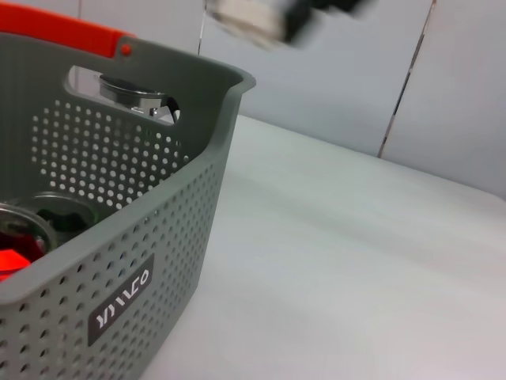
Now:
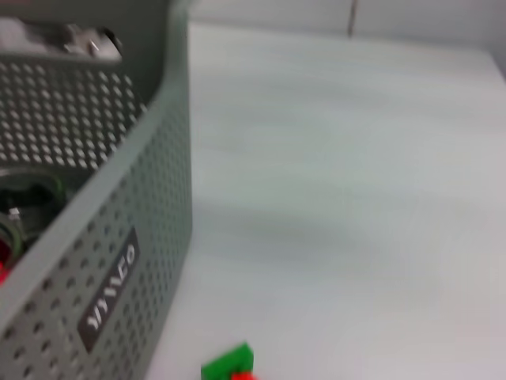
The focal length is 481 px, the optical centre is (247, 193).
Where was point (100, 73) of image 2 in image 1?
[157, 132]
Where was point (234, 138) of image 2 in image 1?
[254, 219]
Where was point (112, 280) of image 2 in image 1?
[124, 292]
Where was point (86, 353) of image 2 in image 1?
[87, 345]
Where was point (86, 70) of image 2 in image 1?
[146, 127]
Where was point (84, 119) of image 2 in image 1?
[132, 168]
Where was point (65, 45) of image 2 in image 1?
[131, 107]
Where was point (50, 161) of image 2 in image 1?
[92, 198]
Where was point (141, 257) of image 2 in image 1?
[151, 285]
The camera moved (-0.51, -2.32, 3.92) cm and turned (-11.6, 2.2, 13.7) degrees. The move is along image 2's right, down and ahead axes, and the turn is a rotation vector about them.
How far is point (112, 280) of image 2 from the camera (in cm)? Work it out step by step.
Match in image 1: (124, 292)
Lens distortion: small
Corrected for the turn = (124, 292) rotated by (11.6, -2.2, -13.7) degrees = (123, 222)
Parallax in y = 222 − 280 = -58 px
Pixels from centre = 222 − 193 = 29 px
Depth = (focal length × move down − pixels from centre × move ahead) / parallax = (481 × (-2.32) − 29 × 3.92) / (-58) = (-1115.92 − 113.68) / (-58) = -1229.6 / (-58) = 21.2 cm
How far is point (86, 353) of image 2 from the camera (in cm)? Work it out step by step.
Match in image 1: (87, 345)
Lens distortion: small
Corrected for the turn = (87, 345) rotated by (11.6, -2.2, -13.7) degrees = (103, 279)
Parallax in y = 279 − 353 = -74 px
Pixels from centre = 279 − 193 = 86 px
Depth = (focal length × move down − pixels from centre × move ahead) / parallax = (481 × (-2.32) − 86 × 3.92) / (-74) = (-1115.92 − 337.12) / (-74) = -1453.04 / (-74) = 19.6 cm
